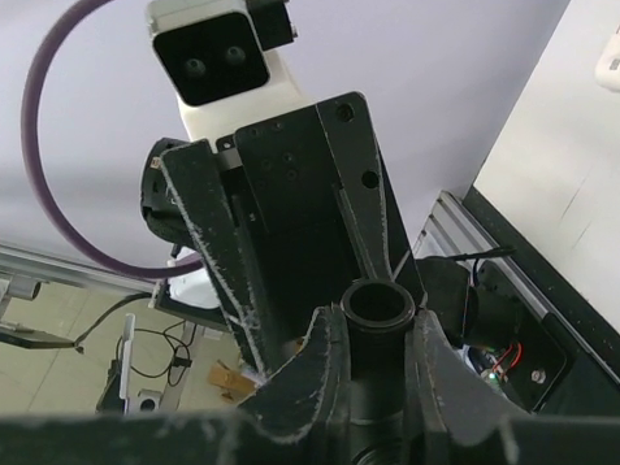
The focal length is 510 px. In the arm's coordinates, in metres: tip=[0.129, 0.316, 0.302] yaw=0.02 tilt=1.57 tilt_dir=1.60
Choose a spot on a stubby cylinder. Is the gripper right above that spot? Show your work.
Stubby cylinder: pixel (378, 305)
Spot straight below the gripper: right of the image
Gap right in the image ≈ 0.007 m (measured parallel to the ground, though from here the point appears left of the landing spot)
Gap up in the image ≈ -0.001 m
Image right, in the arm's axes = (cos(yaw), sin(yaw)) = (cos(0.02), sin(0.02)) = (1.000, 0.020)
Image up, in the arm's axes = (-sin(yaw), cos(yaw)) = (-0.020, 1.000)
Move = gap right · image right + gap up · image up = 0.007 · (1.000, 0.020) + (-0.001) · (-0.020, 1.000) = (0.007, -0.001) m
Goal = tip + move = (0.129, 0.316) + (0.007, -0.001) = (0.136, 0.315) m
Length of the move = √(0.007² + (-0.001)²) = 0.007 m
Lined up (within 0.02 m)? 0.007 < 0.02, so yes
